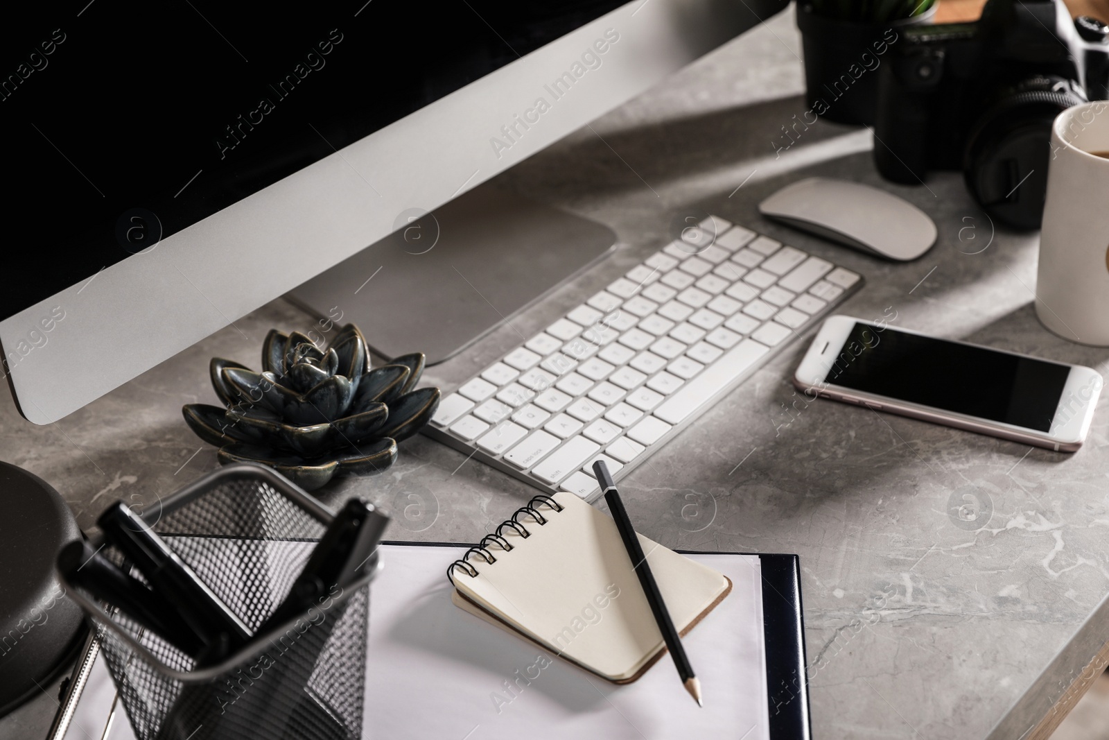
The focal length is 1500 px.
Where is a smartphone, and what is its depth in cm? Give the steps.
Position in the image: (951, 383)
Edges: (807, 354), (1092, 412)
Span in the image = √((1092 - 807)² + (412 - 354)²) = 291 px
Real span ≈ 14.0 cm
Depth = focal length · real span / span in the image = 1500 · 14.0 / 291 = 72.2 cm
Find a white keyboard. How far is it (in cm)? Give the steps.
Position in the image: (641, 356)
Edges: (468, 453), (824, 260)
Span in the image = √((824 - 468)² + (453 - 260)²) = 405 px
Real span ≈ 20.1 cm
Depth = focal length · real span / span in the image = 1500 · 20.1 / 405 = 74.4 cm
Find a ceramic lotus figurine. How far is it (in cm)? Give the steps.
Position in the image: (315, 408)
Edges: (184, 415), (437, 399)
Span in the image = √((437 - 184)² + (415 - 399)²) = 254 px
Real span ≈ 11.5 cm
Depth = focal length · real span / span in the image = 1500 · 11.5 / 254 = 67.9 cm
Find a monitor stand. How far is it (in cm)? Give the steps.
Position in the image: (456, 273)
Edges: (312, 313), (607, 227)
Span in the image = √((607 - 312)² + (313 - 227)²) = 307 px
Real span ≈ 16.8 cm
Depth = focal length · real span / span in the image = 1500 · 16.8 / 307 = 82.1 cm
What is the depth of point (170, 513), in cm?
55.4
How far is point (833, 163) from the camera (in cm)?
91.9
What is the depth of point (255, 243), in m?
0.676
